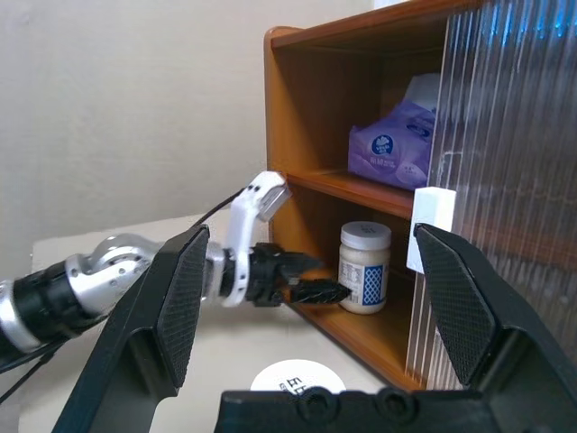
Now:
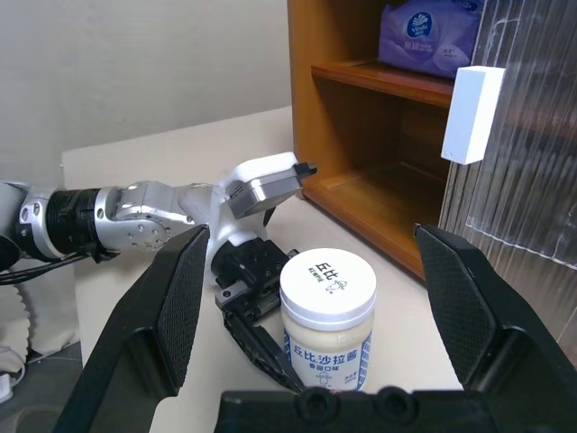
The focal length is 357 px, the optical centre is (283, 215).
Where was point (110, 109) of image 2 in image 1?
[91, 199]
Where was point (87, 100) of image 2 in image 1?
[69, 190]
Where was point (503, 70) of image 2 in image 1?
[454, 192]
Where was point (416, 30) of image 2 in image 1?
[380, 148]
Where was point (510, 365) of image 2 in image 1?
on the gripper
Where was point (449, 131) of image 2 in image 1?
[412, 242]
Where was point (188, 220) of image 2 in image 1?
hidden
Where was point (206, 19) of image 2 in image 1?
[193, 122]
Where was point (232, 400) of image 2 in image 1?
on the gripper
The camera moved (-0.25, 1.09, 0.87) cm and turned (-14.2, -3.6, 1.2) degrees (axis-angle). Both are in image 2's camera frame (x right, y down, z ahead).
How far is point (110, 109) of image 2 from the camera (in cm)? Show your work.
In image 1: (91, 199)
Lens distortion: small
Corrected for the turn = (91, 199) rotated by (14.2, 3.6, -1.2) degrees = (111, 113)
Parallax in y = 113 − 109 = 4 px, too small to triangulate
Depth by eye ≈ 85.0 cm
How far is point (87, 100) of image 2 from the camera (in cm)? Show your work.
In image 1: (69, 190)
Lens distortion: small
Corrected for the turn = (69, 190) rotated by (14.2, 3.6, -1.2) degrees = (88, 105)
Parallax in y = 105 − 100 = 5 px, too small to triangulate
Depth by eye ≈ 82.3 cm
